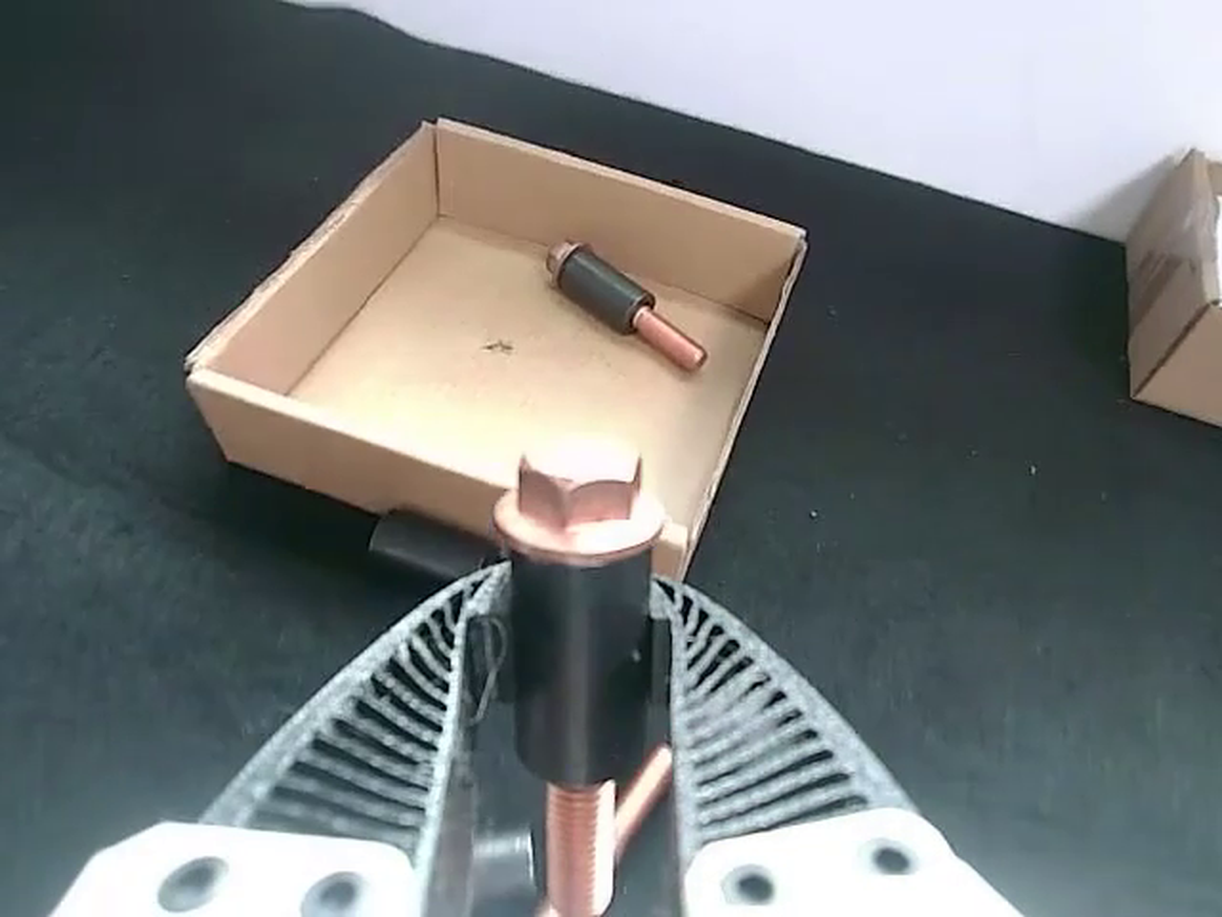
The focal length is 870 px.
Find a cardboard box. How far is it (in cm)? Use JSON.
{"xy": [384, 447], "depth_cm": 25.1}
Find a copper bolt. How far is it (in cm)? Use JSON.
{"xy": [579, 501], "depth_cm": 10.6}
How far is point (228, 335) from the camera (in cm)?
26.7
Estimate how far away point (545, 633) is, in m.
0.113
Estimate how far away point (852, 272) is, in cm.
38.8
